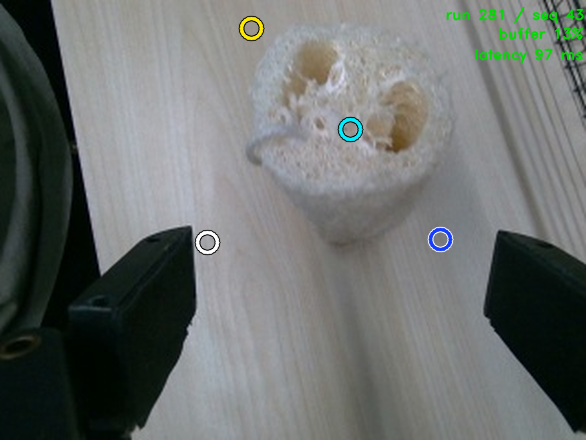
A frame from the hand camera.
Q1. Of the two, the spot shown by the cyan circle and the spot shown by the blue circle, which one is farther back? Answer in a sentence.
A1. When the spot shown by the cyan circle and the spot shown by the blue circle are compared by camera distance, the farther is the spot shown by the blue circle.

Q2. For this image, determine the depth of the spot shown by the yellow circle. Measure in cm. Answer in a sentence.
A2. By my estimate, the spot shown by the yellow circle is 20.8 cm from the camera.

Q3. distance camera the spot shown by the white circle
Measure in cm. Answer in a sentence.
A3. The depth of the spot shown by the white circle is 19.6 cm.

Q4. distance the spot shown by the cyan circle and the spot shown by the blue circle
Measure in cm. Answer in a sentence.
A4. The direct distance between the spot shown by the cyan circle and the spot shown by the blue circle works out to 9.8 cm.

